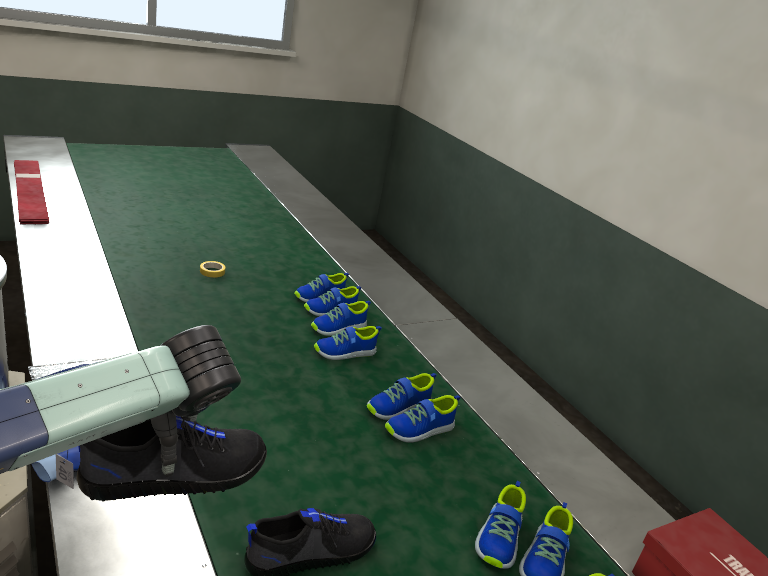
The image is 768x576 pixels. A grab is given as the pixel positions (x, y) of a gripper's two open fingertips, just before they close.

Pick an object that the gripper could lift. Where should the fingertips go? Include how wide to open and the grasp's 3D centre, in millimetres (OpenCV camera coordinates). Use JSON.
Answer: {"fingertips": [[485, 515], [525, 527]], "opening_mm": 83, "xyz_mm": [245, 473, 1345]}

